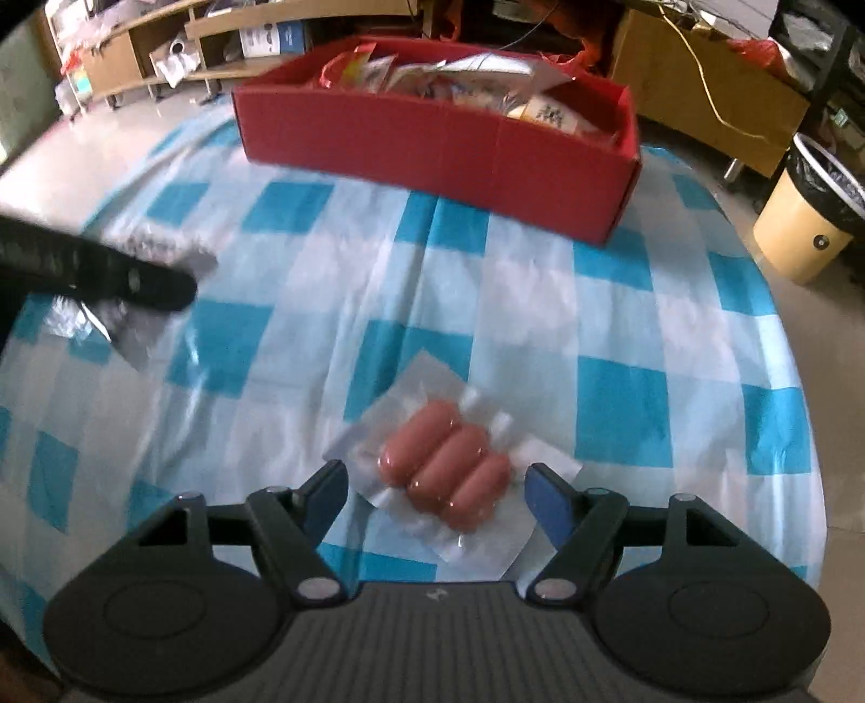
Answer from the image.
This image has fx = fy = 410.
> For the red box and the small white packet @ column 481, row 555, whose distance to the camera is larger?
red box
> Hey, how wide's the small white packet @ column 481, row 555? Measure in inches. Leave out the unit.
3.7
